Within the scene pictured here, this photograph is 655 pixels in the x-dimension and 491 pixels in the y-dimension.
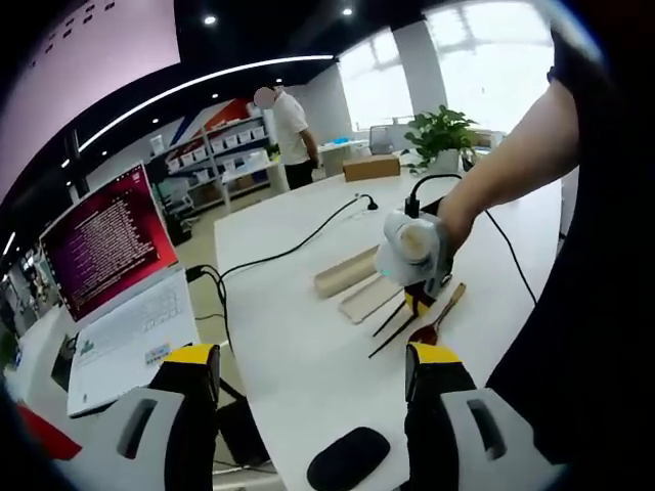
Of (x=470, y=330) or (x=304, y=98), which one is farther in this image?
(x=304, y=98)

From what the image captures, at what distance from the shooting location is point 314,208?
0.84 m

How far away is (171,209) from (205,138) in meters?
1.99

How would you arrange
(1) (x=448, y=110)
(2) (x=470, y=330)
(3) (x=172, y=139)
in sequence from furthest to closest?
1. (3) (x=172, y=139)
2. (1) (x=448, y=110)
3. (2) (x=470, y=330)

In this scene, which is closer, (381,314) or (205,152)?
(381,314)

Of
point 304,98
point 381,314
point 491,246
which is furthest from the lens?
point 304,98

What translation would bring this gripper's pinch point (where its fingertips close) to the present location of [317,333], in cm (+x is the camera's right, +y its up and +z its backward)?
(-0.2, -9.4, -21.6)

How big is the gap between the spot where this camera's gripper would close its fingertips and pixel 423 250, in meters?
0.17

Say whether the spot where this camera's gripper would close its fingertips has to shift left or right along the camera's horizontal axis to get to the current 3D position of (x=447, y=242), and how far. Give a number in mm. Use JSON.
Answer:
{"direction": "right", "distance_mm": 164}

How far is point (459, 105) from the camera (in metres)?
1.83

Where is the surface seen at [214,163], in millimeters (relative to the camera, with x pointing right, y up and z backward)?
(-2650, 2094, -4638)

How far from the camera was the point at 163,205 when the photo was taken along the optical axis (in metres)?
3.19

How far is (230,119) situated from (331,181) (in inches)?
201.00

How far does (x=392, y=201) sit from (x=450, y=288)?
1.550 feet

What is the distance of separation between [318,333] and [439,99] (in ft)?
9.85

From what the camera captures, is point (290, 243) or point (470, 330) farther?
point (290, 243)

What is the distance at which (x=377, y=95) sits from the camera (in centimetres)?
308.0

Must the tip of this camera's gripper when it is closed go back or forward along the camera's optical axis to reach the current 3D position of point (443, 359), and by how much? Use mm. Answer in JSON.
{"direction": "back", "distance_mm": 45}

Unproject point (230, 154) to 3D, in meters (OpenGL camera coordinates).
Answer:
(-2.255, 2.312, -4.743)

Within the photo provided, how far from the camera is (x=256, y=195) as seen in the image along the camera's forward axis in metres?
4.44

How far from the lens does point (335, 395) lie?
0.24 meters

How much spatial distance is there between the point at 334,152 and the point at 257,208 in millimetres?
2841

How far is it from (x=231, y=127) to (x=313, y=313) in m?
5.71

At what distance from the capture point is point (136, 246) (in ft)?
1.03

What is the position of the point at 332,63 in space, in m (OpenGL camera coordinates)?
(0.265, 4.240, -3.658)

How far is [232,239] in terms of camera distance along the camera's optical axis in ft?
2.50

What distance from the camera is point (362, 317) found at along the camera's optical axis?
1.132 feet
